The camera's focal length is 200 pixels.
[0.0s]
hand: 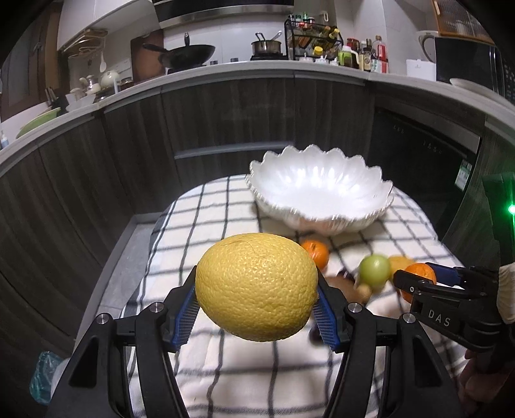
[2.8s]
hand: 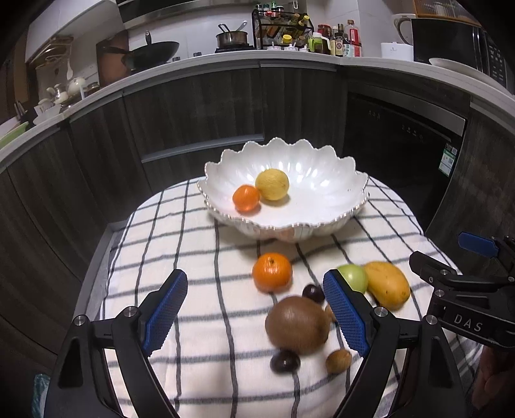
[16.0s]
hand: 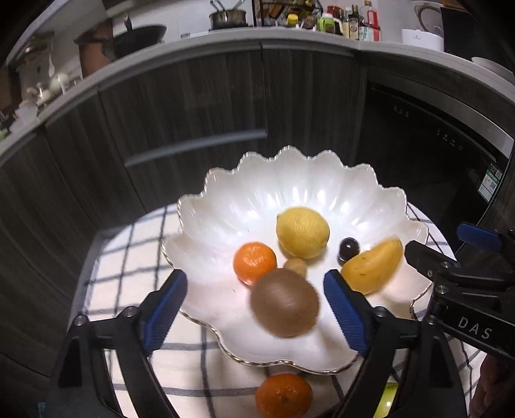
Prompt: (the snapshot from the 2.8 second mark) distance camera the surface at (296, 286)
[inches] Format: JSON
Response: {"value_in": 9.2}

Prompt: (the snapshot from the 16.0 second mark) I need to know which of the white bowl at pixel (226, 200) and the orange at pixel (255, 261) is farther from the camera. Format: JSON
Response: {"value": "white bowl"}

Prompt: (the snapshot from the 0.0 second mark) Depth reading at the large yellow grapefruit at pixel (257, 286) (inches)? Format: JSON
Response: {"value_in": 2.8}

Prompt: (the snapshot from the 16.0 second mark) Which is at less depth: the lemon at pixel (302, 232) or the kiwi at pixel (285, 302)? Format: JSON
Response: {"value": "kiwi"}

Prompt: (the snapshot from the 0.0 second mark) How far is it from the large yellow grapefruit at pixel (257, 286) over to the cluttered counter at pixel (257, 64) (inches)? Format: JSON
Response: {"value_in": 34.0}

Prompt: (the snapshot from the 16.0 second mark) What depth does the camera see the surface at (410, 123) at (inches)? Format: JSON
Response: {"value_in": 16.2}

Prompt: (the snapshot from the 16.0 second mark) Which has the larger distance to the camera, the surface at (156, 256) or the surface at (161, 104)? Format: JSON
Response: {"value": "surface at (161, 104)"}

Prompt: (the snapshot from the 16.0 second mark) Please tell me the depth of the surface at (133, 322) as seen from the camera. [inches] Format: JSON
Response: {"value_in": 2.3}

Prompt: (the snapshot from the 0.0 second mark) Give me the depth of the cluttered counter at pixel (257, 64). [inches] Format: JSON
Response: {"value_in": 24.9}

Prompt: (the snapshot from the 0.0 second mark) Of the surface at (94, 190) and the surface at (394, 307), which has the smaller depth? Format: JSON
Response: {"value": "surface at (394, 307)"}

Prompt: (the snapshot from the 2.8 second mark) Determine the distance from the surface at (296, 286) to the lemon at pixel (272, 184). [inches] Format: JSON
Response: {"value_in": 6.9}

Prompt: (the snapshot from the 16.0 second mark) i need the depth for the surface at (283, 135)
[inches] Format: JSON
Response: {"value_in": 28.2}

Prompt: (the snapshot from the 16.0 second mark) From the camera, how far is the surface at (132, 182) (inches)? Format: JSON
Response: {"value_in": 28.7}

